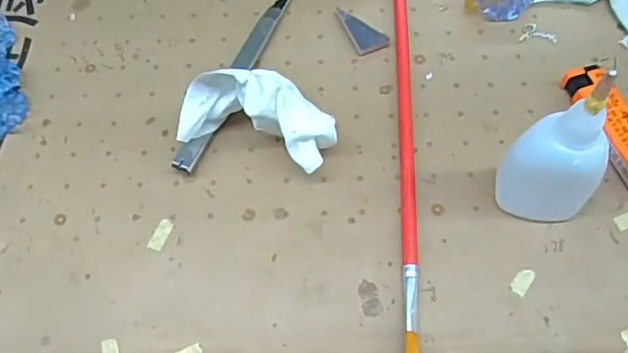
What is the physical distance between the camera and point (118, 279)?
0.922 feet

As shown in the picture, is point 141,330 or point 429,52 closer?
point 141,330

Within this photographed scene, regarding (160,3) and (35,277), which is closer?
(35,277)

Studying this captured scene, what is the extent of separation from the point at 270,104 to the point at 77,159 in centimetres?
12.0

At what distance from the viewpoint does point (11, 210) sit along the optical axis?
0.300 metres

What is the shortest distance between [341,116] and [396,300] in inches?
4.40

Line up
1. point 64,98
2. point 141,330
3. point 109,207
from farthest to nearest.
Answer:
point 64,98 → point 109,207 → point 141,330

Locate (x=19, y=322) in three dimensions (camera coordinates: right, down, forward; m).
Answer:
(-0.144, 0.071, 0.273)

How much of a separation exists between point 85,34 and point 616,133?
319 millimetres

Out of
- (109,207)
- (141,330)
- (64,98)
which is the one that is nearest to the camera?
(141,330)

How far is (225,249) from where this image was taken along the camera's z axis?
0.286 m

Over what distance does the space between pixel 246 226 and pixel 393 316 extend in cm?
8.8

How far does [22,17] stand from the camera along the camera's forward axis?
1.189 feet

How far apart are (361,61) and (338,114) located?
0.040 m

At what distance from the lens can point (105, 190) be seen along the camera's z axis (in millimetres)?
304

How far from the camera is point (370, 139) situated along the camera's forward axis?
0.315 meters

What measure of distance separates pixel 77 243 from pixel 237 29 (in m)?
0.161

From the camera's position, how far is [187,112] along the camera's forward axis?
290 millimetres

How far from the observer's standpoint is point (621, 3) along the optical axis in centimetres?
34.9

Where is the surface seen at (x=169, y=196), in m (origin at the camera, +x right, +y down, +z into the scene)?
(-0.078, 0.011, 0.302)

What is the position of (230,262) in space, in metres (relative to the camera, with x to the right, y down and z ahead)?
(-0.042, 0.043, 0.283)

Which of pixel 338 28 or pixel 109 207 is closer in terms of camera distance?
pixel 109 207

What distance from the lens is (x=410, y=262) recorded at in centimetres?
27.4
